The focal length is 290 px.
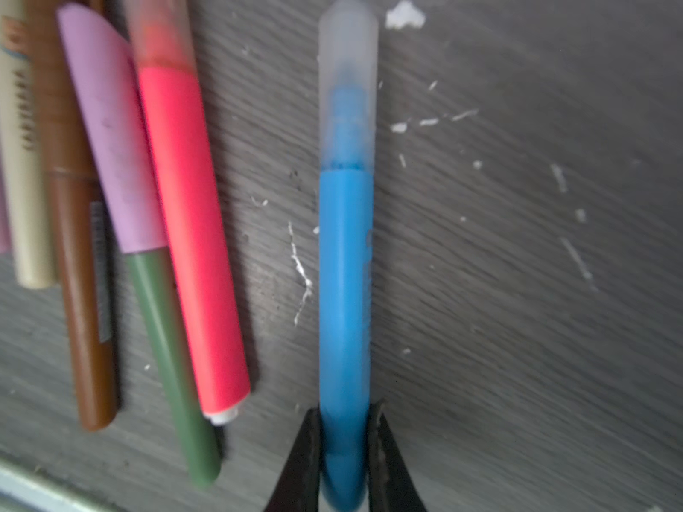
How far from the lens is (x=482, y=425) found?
10.2 centimetres

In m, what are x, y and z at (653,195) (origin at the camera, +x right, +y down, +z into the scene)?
(0.097, -0.017, 0.087)

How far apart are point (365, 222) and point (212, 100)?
6.0 centimetres

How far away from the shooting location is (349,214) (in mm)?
74

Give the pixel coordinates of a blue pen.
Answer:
[345,274]

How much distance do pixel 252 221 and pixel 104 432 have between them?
9.6 centimetres

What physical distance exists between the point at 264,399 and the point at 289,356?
18mm

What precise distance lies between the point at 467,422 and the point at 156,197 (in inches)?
4.85

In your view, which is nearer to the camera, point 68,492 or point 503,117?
point 503,117

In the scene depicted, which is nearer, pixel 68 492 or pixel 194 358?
pixel 194 358

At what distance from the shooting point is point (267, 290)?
97 millimetres

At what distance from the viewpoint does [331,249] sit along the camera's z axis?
76mm

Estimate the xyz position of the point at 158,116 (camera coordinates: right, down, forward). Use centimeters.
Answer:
(-4.9, -3.5, 7.8)

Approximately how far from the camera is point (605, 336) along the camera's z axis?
9.5cm

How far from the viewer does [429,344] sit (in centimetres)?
9.8

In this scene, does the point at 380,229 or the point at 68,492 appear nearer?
the point at 380,229

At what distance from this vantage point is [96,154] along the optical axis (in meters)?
0.079

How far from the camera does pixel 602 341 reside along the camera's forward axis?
95mm
